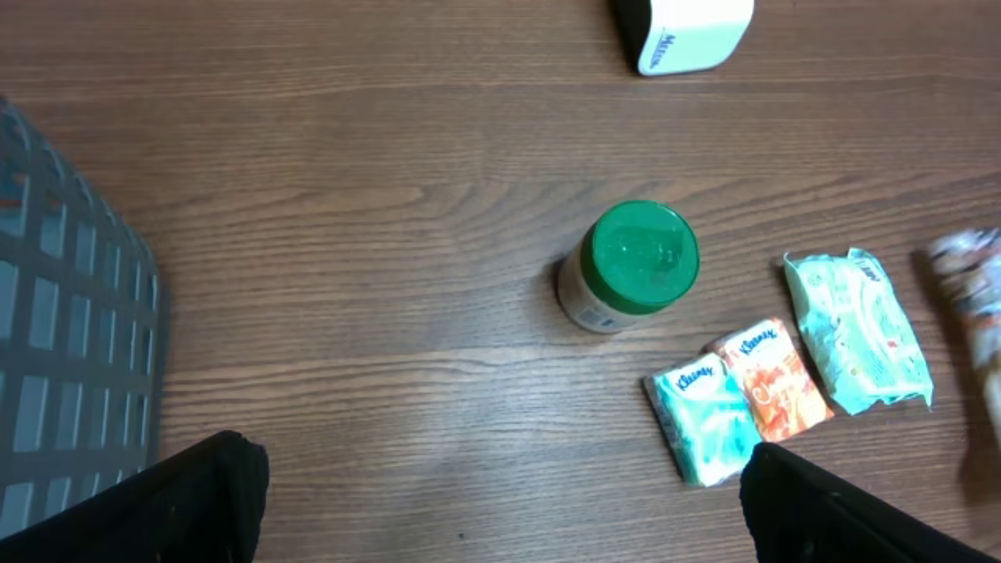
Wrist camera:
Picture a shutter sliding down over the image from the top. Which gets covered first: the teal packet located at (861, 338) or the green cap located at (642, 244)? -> the green cap
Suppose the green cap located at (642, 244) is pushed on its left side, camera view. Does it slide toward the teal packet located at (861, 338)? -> yes
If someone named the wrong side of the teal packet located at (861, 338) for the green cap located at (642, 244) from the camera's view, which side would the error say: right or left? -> right
